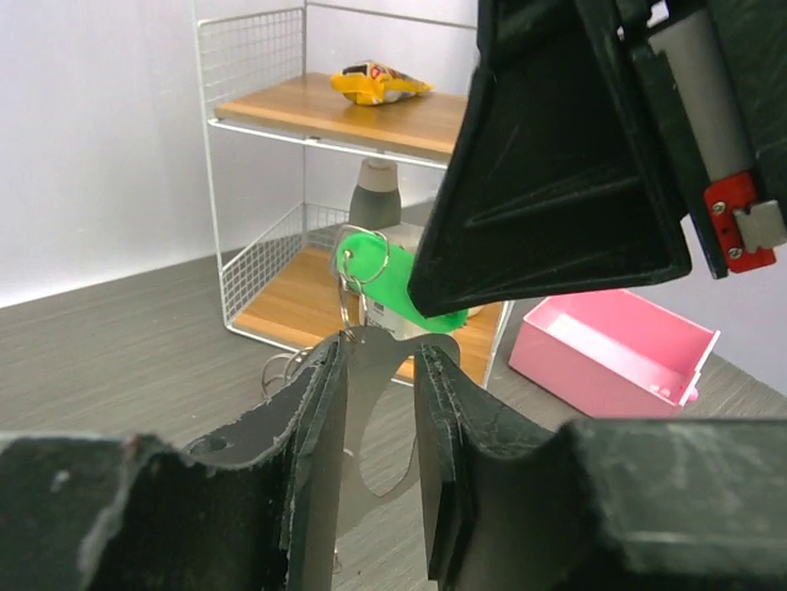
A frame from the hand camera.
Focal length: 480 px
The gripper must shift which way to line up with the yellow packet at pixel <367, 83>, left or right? Left.
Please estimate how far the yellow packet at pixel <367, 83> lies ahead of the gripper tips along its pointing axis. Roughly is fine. About 35cm.
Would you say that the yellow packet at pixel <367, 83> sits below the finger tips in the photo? No.
